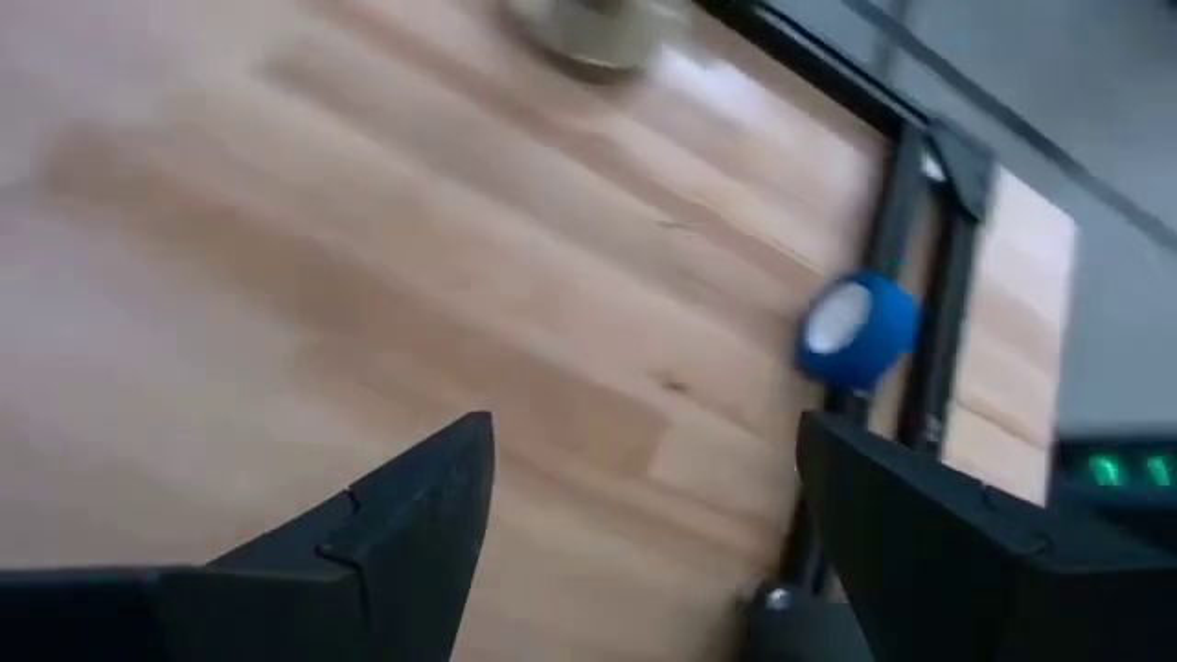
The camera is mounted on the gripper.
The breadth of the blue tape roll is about 6.6 centimeters.
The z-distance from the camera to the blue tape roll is 31.4 centimeters.
